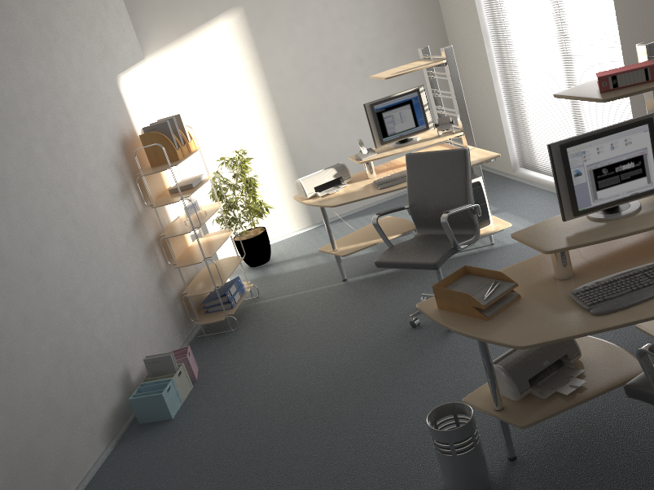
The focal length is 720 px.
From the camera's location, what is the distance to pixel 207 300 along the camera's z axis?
583 cm

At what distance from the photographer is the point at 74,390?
4.34 meters

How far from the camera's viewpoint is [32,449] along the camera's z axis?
392 centimetres

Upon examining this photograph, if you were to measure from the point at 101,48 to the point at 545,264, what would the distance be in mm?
3695

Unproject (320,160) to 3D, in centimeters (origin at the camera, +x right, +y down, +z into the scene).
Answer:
(-7, -87, 743)

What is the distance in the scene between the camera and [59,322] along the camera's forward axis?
170 inches

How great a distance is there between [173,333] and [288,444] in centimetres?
187

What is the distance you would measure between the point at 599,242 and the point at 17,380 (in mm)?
3045

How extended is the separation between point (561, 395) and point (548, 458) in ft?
1.01

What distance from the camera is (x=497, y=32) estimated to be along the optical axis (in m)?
6.58

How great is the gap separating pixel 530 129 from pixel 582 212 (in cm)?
352

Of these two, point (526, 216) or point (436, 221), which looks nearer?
point (436, 221)

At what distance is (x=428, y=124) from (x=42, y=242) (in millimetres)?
3142

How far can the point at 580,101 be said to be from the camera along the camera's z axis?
18.7 feet

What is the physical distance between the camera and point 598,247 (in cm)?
345

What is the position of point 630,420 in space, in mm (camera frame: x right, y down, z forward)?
(1410, 814, 3360)

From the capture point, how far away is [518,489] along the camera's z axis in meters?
3.16

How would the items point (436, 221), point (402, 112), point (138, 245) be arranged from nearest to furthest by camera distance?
point (436, 221) → point (138, 245) → point (402, 112)

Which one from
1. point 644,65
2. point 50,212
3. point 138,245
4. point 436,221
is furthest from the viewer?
point 138,245

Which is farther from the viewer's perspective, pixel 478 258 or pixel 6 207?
pixel 478 258

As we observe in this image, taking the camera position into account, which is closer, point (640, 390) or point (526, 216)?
point (640, 390)

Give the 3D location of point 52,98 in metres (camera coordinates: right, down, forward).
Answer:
(-1.78, -0.96, 4.69)

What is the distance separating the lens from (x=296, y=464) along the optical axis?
381 centimetres
